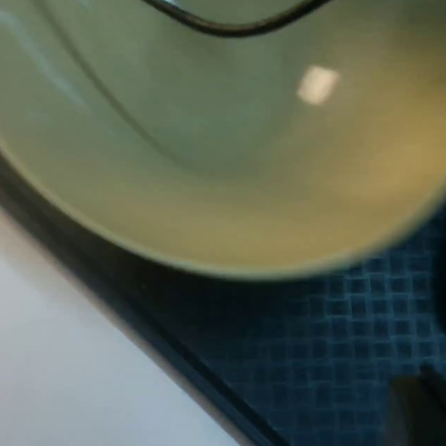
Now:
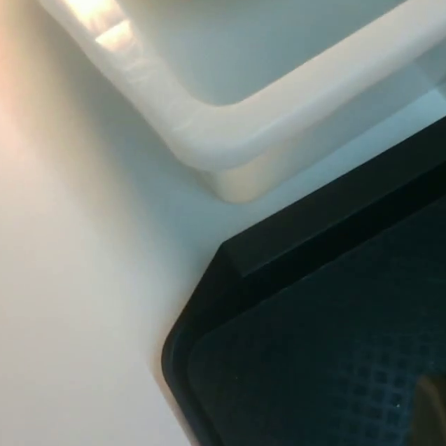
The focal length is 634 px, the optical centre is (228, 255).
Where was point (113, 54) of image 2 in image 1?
out of view
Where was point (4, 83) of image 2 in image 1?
out of view
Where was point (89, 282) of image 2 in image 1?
out of view
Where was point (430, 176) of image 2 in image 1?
out of view
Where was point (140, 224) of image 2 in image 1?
out of view
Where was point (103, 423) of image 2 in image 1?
out of view
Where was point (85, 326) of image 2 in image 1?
out of view
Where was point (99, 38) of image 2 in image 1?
out of view
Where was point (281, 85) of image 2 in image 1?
out of view
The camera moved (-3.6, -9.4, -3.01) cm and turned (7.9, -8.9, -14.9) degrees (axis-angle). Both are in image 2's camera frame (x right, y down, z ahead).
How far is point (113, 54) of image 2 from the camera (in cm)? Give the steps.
Match in image 1: out of view, so can't triangulate
Estimated depth ≈ 28.8 cm
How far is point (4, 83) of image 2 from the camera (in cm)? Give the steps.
Match in image 1: out of view, so can't triangulate
Estimated depth ≈ 46.1 cm
